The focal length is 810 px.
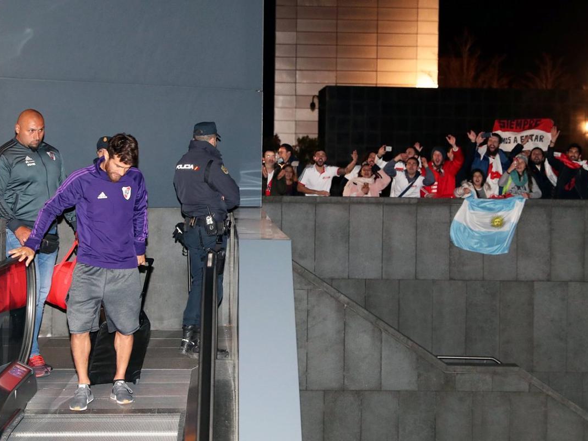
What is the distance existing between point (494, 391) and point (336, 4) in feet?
123

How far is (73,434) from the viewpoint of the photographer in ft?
16.8

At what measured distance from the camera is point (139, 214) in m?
5.81

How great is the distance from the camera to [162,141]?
8737 millimetres

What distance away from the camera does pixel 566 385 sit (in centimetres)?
1193

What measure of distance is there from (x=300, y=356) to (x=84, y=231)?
203 inches

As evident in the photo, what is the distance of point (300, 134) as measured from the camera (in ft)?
151

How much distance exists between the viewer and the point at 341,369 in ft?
33.6

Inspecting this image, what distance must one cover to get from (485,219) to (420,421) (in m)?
3.25

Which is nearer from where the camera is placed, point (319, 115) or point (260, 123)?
point (260, 123)

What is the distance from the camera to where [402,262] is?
11982mm

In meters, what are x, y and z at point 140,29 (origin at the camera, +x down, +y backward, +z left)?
(-2.04, -8.69, 1.64)

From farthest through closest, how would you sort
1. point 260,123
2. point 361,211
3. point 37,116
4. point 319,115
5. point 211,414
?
point 319,115, point 361,211, point 260,123, point 37,116, point 211,414

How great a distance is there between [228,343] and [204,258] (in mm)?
1129

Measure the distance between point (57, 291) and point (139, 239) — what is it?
1333mm

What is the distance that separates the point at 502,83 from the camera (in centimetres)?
6684

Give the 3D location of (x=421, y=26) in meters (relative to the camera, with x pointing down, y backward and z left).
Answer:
(-10.35, -43.14, -6.78)

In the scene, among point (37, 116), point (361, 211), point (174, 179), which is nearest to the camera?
point (37, 116)

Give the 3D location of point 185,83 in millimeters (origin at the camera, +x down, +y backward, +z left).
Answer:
(-1479, -8787, 1166)

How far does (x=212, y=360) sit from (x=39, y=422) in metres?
1.88

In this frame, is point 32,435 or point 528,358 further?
point 528,358

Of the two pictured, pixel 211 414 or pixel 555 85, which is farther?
pixel 555 85

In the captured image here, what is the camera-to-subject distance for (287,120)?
46232 mm
